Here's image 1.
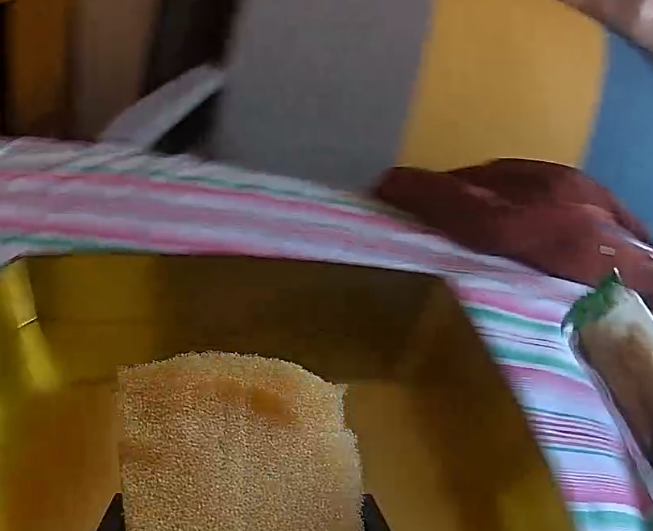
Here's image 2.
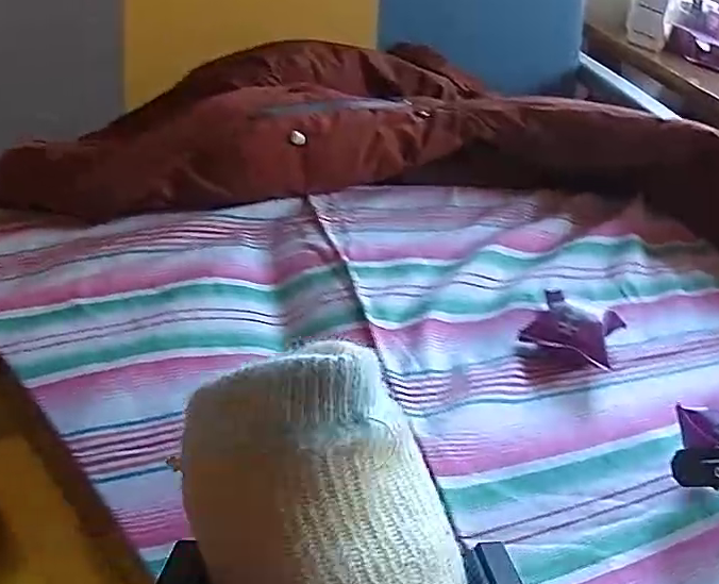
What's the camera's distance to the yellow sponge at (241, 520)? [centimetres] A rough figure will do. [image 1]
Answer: 8 centimeters
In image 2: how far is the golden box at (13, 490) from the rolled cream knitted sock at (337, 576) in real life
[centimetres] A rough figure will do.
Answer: 23 centimeters
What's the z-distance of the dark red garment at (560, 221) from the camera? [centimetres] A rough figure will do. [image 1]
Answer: 44 centimeters
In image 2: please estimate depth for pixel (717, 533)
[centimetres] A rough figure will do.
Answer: 28 centimeters
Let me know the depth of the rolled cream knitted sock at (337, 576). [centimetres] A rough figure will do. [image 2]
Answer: 8 centimeters
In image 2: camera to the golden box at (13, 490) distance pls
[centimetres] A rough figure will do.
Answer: 25 centimeters
